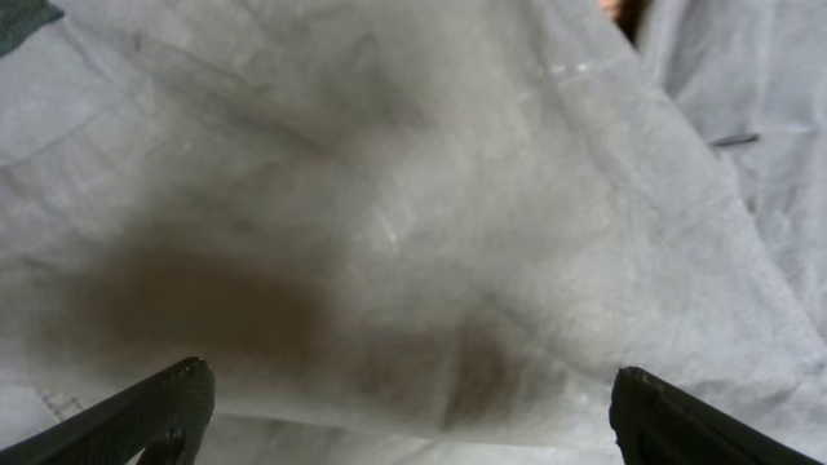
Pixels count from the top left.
Operator: How far ahead, along the approach direction, is the grey cloth at 414,233 from the gripper fingers, in centimeters? A rough figure will do. Reply in plain English.
Robot: The grey cloth at 414,233 lies ahead of the gripper tips, along the gripper axis, by 8 cm.
